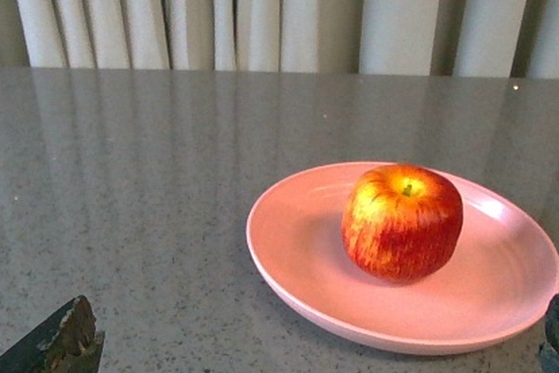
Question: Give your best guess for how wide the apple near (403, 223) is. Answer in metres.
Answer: 0.068

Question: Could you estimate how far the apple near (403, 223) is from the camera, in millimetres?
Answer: 303

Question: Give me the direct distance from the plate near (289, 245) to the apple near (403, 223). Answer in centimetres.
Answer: 9.2

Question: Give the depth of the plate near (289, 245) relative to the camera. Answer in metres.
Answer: 0.370

